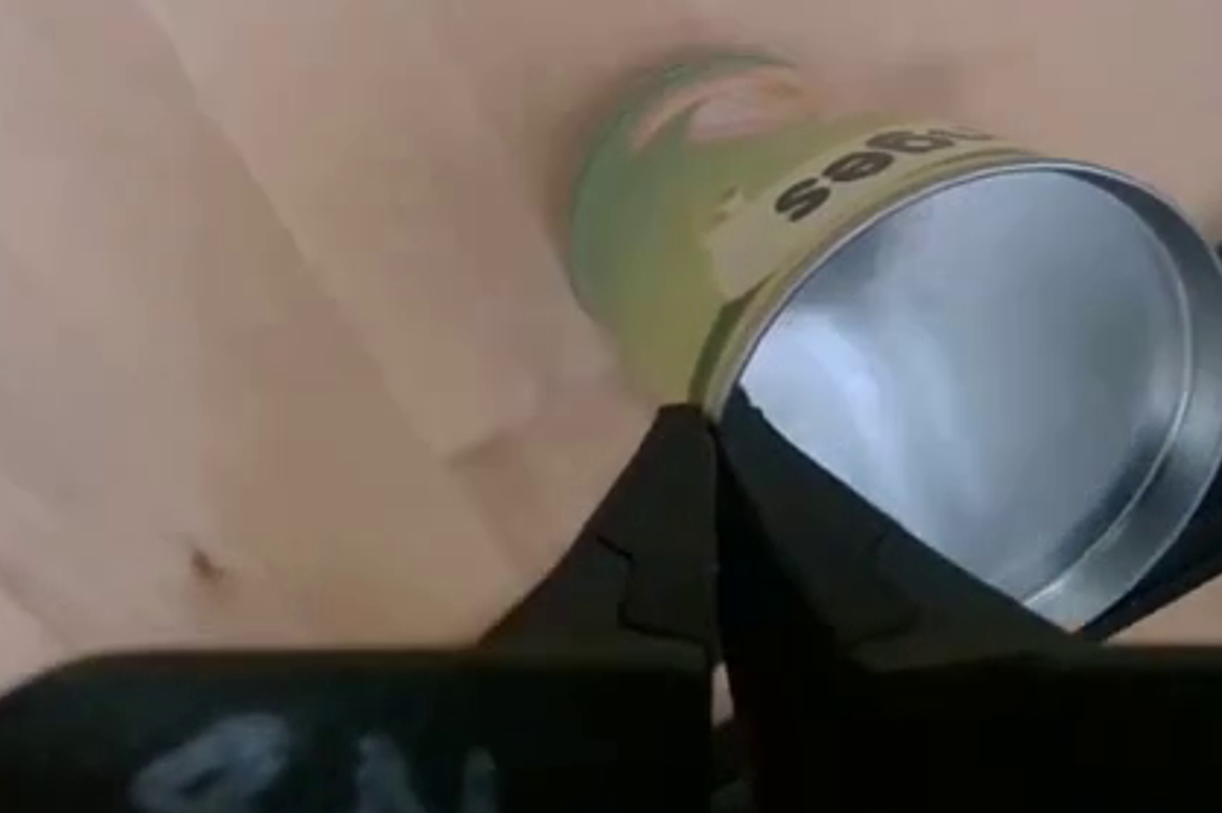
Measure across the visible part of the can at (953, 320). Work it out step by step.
Physical size ≈ 12.2 cm
Edges: (606, 124), (1214, 468)
Apparent size = √((1214 - 606)² + (468 - 124)²) = 699 px
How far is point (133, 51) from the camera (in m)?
0.173
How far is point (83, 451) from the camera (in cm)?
19.3
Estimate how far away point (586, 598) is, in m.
0.064
